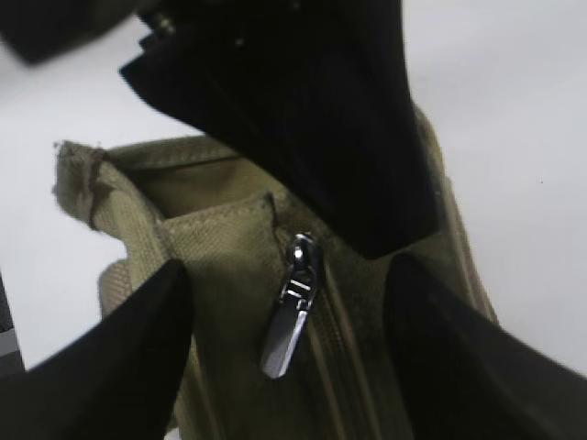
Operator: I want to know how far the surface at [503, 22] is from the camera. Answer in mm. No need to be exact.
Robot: around 335 millimetres
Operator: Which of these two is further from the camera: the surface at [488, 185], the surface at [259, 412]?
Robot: the surface at [488, 185]
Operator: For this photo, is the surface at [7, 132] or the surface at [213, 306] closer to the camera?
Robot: the surface at [213, 306]
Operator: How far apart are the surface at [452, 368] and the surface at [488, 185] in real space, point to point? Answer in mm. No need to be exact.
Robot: around 268 millimetres
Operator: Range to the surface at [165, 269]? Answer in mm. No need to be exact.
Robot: around 111 millimetres
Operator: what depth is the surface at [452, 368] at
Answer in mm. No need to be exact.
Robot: around 79 millimetres
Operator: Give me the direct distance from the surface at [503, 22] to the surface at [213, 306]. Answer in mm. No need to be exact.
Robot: around 316 millimetres
